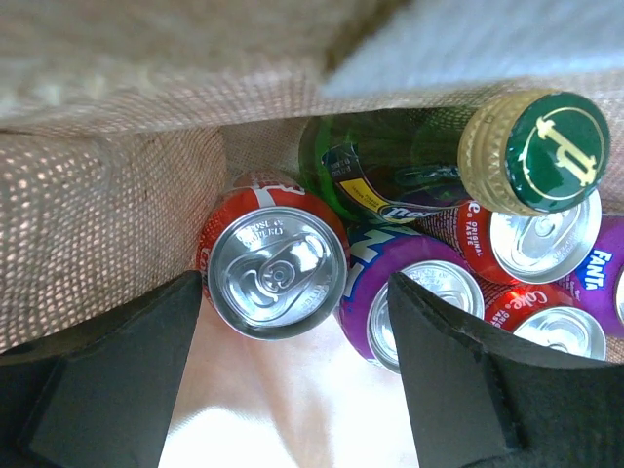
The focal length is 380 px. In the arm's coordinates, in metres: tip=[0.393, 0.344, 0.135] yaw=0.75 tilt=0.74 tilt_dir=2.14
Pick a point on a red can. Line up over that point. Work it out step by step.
Red can: at (278, 278)
Where the gripper would land: (292, 281)
Offset right in the picture ≈ -0.005 m
Offset up in the picture ≈ 0.002 m
Picture right, in the arm's axes = (cos(yaw), sin(yaw)) = (cos(0.75), sin(0.75)) = (0.732, 0.682)
Picture up, in the arm's axes = (-sin(yaw), cos(yaw)) = (-0.682, 0.732)
Move = offset right × picture right + offset up × picture up = -0.005 × (0.732, 0.682) + 0.002 × (-0.682, 0.732) = (-0.005, -0.002) m
New position = tip + move = (0.393, 0.344) + (-0.005, -0.002) = (0.388, 0.342) m
Length of the move = √((-0.005)² + (-0.002)²) = 0.005 m
Already lined up (within 0.02 m)? 0.005 < 0.02, so yes
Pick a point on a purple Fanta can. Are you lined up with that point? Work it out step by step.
Purple Fanta can: at (367, 285)
Where the gripper would land: (292, 281)
Offset right in the picture ≈ 0.033 m
Offset up in the picture ≈ -0.005 m
Picture right, in the arm's axes = (cos(yaw), sin(yaw)) = (cos(0.75), sin(0.75)) = (0.732, 0.682)
Picture up, in the arm's axes = (-sin(yaw), cos(yaw)) = (-0.682, 0.732)
Move = offset right × picture right + offset up × picture up = 0.033 × (0.732, 0.682) + (-0.005) × (-0.682, 0.732) = (0.028, 0.019) m
New position = tip + move = (0.393, 0.344) + (0.028, 0.019) = (0.421, 0.363) m
Length of the move = √(0.028² + 0.019²) = 0.034 m
Lined up (within 0.02 m)? 0.034 ≥ 0.02, so no
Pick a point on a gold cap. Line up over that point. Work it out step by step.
Gold cap: at (531, 146)
Where the gripper would land: (292, 281)
Offset right in the picture ≈ 0.038 m
Offset up in the picture ≈ 0.047 m
Picture right, in the arm's axes = (cos(yaw), sin(yaw)) = (cos(0.75), sin(0.75)) = (0.732, 0.682)
Picture up, in the arm's axes = (-sin(yaw), cos(yaw)) = (-0.682, 0.732)
Move = offset right × picture right + offset up × picture up = 0.038 × (0.732, 0.682) + 0.047 × (-0.682, 0.732) = (-0.004, 0.060) m
New position = tip + move = (0.393, 0.344) + (-0.004, 0.060) = (0.389, 0.404) m
Length of the move = √((-0.004)² + 0.060²) = 0.060 m
Already lined up (within 0.02 m)? 0.060 ≥ 0.02, so no
